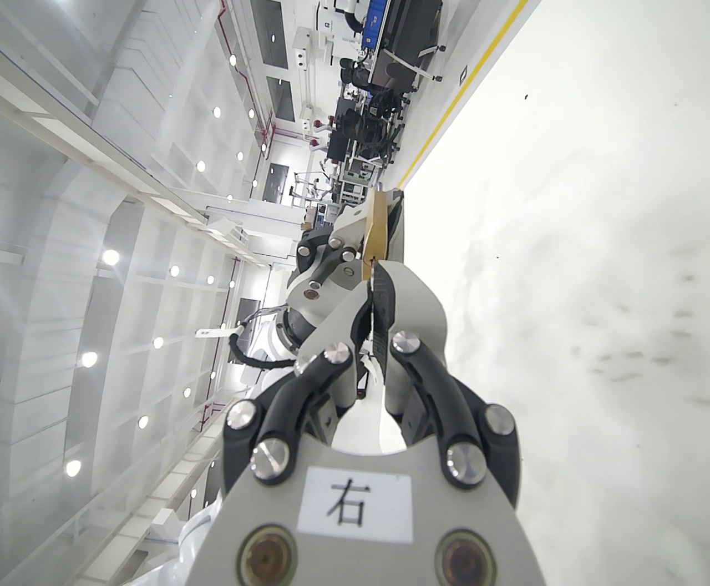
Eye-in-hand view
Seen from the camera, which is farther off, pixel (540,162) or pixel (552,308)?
pixel (540,162)
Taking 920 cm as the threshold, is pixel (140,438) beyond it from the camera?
no
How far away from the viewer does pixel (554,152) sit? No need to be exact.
approx. 21 cm
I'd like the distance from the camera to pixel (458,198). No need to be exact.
approx. 36 cm
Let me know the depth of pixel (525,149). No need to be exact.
approx. 24 cm
